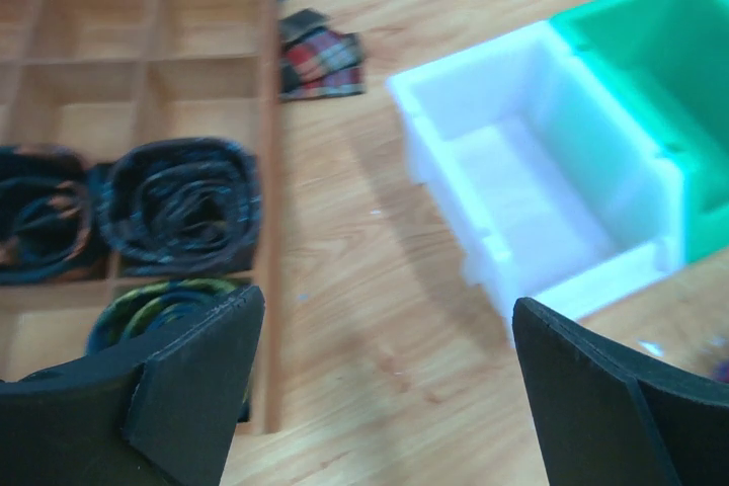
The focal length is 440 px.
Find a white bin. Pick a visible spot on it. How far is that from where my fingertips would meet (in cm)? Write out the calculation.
Where the fingertips would meet: at (386, 302), depth: about 14.9 cm
White bin: at (549, 177), depth: about 33.2 cm
Forward = object depth - fingertip depth = 33.2 - 14.9 = 18.3 cm
Right of the fingertips: about 12.3 cm
Down from the fingertips: about -7.2 cm
Distance = sqrt(forward^2 + right^2 + down^2) = sqrt(18.3^2 + 12.3^2 + (-7.2)^2) = 23.2 cm
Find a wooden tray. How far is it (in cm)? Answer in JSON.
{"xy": [98, 76], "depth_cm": 32.3}
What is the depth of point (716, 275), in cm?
29.5
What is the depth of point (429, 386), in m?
0.28
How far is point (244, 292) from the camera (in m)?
0.14
